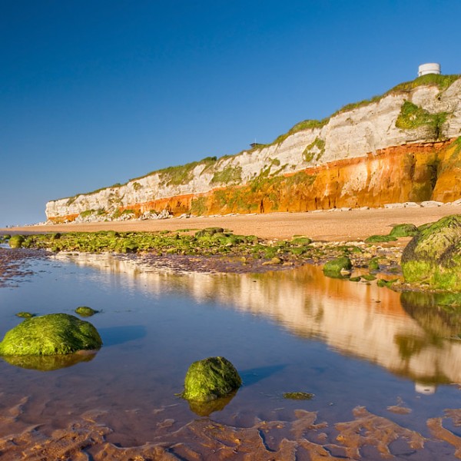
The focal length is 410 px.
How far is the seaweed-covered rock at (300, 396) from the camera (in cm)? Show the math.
Opposite edges: (283, 396), (313, 396)
True size: about 34.2 cm
Apparent size = 313 - 283 = 30 px
Depth = focal length * true size / apparent size = 410 * 34.2 / 30 = 467.4 cm
